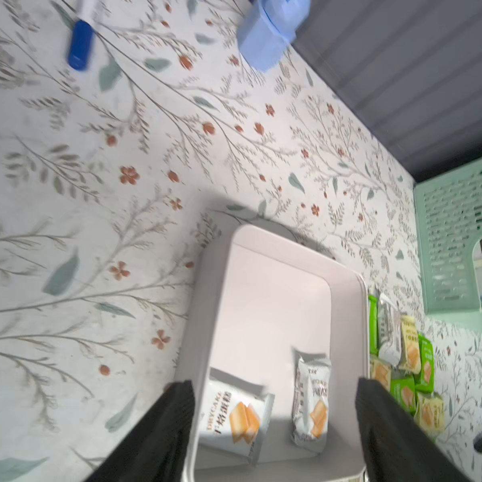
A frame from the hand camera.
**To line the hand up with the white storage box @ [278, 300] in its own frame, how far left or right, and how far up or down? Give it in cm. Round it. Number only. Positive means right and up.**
(1, -10)

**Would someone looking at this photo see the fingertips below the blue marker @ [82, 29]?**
yes

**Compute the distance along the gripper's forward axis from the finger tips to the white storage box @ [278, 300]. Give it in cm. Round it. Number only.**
18

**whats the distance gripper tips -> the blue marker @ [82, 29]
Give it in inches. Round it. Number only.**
12

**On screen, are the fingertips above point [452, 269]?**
no

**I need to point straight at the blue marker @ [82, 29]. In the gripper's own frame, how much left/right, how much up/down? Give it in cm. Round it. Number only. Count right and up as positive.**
(-16, 13)

